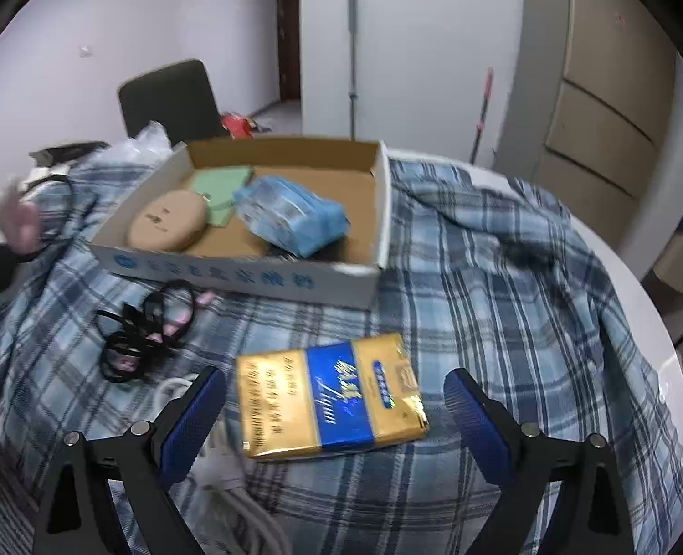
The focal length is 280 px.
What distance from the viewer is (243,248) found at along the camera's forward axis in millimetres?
214

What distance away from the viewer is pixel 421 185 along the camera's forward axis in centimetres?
26.8

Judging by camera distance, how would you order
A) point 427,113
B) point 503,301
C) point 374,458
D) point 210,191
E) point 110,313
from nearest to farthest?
point 374,458, point 110,313, point 503,301, point 210,191, point 427,113

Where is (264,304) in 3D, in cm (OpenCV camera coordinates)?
(-5.1, 1.8, 18.0)

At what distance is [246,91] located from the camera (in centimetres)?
257.7

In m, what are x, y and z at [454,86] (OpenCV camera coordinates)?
(0.501, -0.841, 0.945)

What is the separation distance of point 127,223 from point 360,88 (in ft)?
3.931

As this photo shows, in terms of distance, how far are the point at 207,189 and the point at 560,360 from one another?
1.145ft

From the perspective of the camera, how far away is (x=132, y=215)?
0.216 meters

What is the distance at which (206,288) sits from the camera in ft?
0.600

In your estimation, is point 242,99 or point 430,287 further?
point 242,99

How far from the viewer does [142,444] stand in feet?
0.181

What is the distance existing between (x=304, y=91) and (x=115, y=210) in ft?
4.044

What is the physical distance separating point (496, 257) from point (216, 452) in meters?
0.245

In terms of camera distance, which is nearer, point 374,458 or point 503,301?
point 374,458

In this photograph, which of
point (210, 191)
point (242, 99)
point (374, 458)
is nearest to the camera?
point (374, 458)

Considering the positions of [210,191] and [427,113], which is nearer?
[210,191]

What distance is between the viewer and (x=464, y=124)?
1058 millimetres

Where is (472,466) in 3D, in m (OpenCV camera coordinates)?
(0.068, 0.096, 0.108)

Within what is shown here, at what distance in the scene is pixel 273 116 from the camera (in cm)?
289.2

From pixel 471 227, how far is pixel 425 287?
0.090 metres

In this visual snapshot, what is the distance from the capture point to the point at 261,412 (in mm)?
113

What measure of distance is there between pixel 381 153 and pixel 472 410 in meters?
0.237
